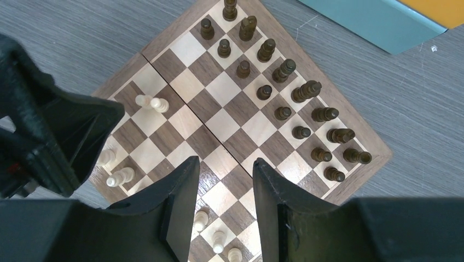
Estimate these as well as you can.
Only counting the approach direction, the chessboard at <218, 125> is forward of the fingertip plane by 0.100 m.
The left-right offset of the chessboard at <218, 125> with respect to the end effector is 0.009 m left.
